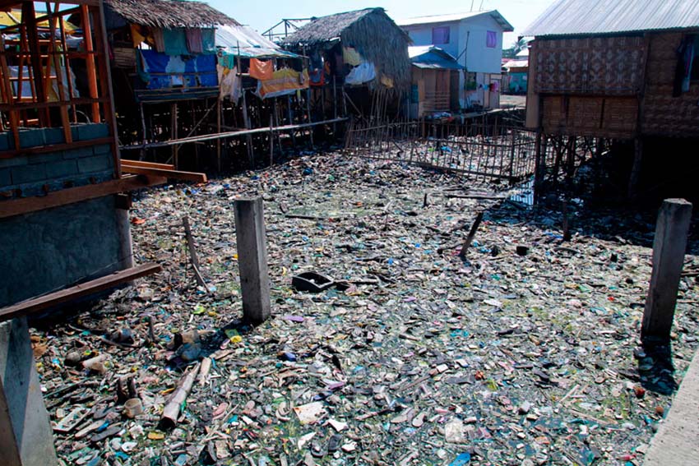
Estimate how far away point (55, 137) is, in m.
6.28
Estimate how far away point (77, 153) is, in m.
6.57
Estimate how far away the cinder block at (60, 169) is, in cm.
640.6
